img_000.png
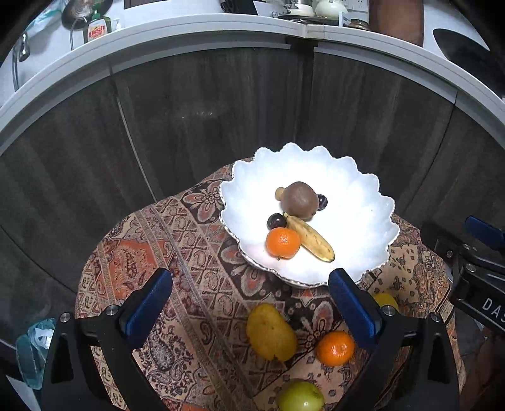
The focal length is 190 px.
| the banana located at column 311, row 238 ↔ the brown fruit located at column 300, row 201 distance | 0.06 meters |
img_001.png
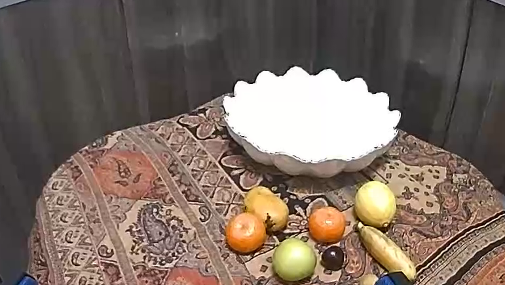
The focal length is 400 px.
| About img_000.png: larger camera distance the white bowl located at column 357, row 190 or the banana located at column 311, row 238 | The white bowl |
